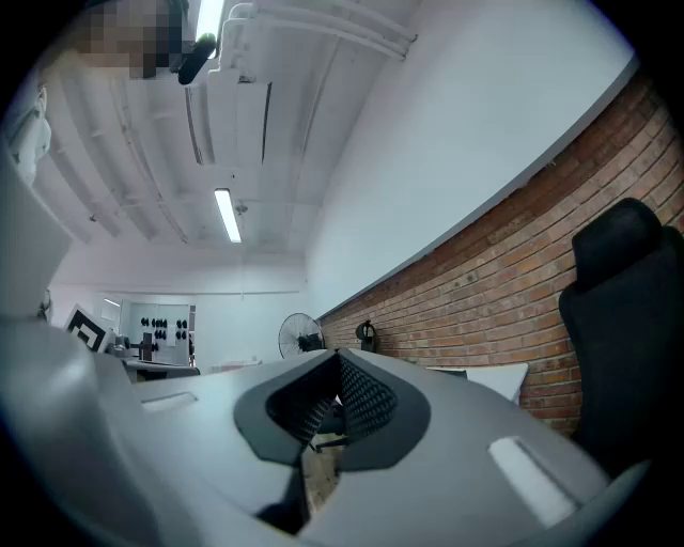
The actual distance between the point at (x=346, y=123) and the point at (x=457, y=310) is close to 205.4 centimeters.
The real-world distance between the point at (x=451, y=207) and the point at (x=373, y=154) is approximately 90.1 centimeters.
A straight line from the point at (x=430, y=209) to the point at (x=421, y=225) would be 9.7 centimeters long.
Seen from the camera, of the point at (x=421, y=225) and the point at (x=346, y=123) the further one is the point at (x=346, y=123).
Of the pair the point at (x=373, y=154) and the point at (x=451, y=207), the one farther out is the point at (x=373, y=154).
